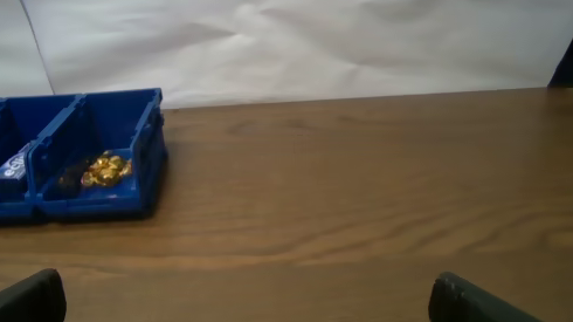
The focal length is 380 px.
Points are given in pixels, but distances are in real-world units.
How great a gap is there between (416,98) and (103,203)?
0.497 metres

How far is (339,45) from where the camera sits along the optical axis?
0.584 metres

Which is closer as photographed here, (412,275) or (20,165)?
(412,275)

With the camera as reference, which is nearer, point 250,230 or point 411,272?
point 411,272

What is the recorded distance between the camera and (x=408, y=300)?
0.301 metres

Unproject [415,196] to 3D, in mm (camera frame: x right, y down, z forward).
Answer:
(134, 37, 414)

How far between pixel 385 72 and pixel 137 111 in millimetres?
382

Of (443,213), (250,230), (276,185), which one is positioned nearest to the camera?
(250,230)

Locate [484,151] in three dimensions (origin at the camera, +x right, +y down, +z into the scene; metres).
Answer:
(0.242, -0.012, 0.494)

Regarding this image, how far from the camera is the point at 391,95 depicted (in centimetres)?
64.2

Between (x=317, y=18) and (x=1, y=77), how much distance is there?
1.594 feet

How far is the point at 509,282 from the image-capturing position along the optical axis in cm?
31.8

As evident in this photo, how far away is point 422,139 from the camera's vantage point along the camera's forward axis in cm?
51.7

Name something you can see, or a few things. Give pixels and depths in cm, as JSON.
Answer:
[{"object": "white sheet", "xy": [289, 11], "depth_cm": 54.7}]

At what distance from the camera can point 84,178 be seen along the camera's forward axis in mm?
412

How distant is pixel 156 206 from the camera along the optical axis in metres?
0.394

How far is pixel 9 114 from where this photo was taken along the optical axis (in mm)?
438

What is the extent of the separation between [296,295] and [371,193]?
15.8cm
